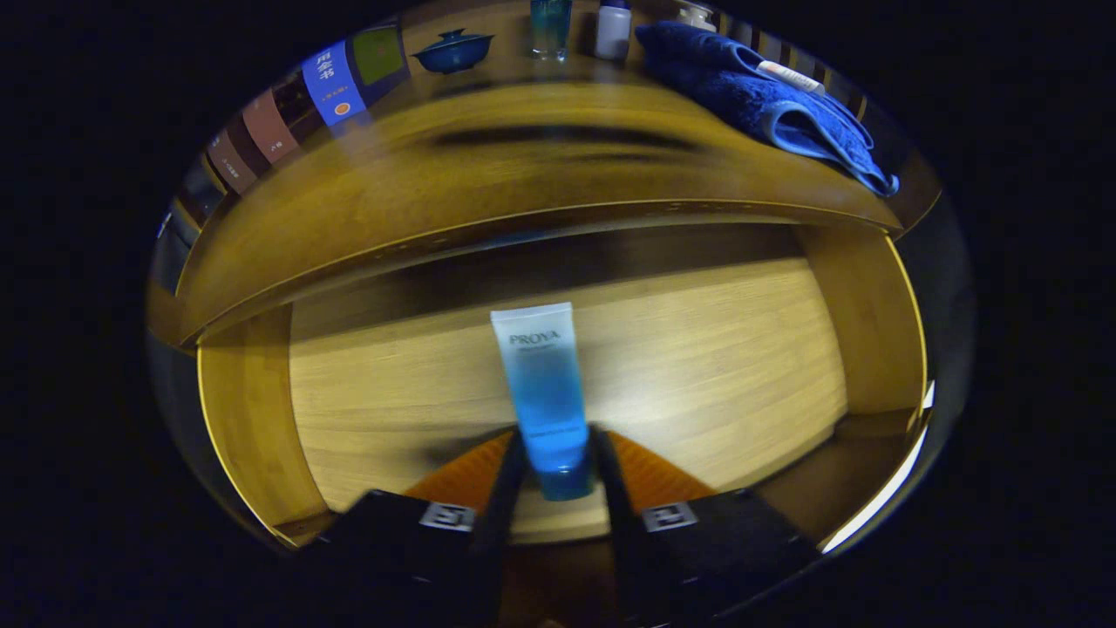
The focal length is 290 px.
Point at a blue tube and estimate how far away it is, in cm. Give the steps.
Pixel: (547, 398)
Endpoints: (515, 407), (582, 398)
Size in pixels = √((582 - 515)² + (407 - 398)²) = 68 px
Actual size ≈ 3.1 cm
Depth = focal length · actual size / size in pixels = 290 · 3.1 / 68 = 13.2 cm
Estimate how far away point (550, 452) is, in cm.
12.3
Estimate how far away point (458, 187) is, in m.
0.067
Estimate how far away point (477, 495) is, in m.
0.078
